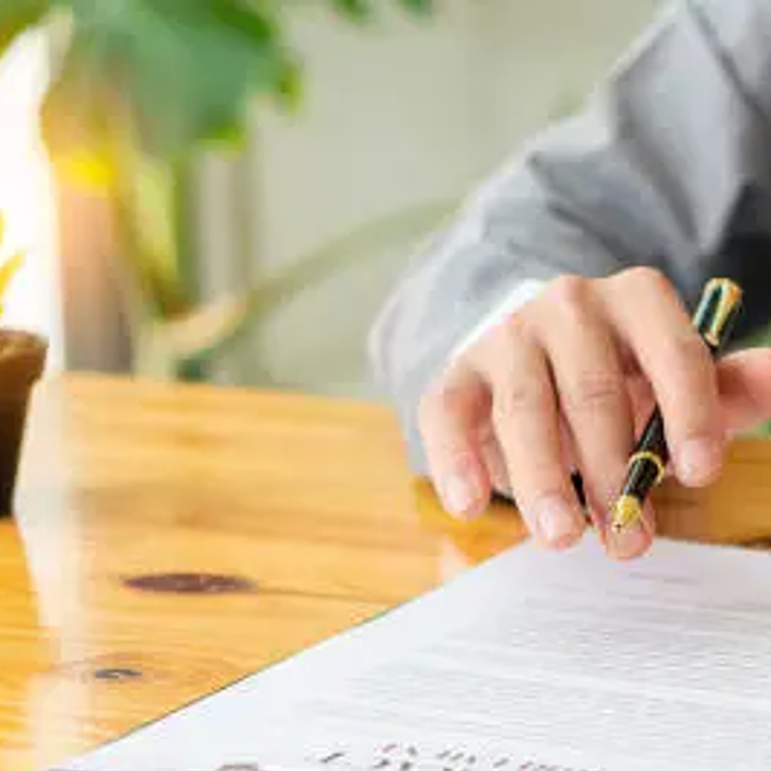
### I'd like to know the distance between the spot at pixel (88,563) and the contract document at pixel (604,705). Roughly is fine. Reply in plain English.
Straight line: 1 ft.

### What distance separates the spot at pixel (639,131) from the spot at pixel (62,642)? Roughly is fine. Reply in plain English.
My estimate is 2 ft.

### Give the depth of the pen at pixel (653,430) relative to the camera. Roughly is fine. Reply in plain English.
I'd say 5 ft.

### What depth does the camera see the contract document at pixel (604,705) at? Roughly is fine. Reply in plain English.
Looks like 4 ft.

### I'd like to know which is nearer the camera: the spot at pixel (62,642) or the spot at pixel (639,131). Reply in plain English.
The spot at pixel (62,642).

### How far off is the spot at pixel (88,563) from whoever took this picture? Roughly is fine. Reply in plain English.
It's roughly 5 ft from the lens.

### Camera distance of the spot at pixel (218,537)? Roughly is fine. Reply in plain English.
Roughly 5 ft.

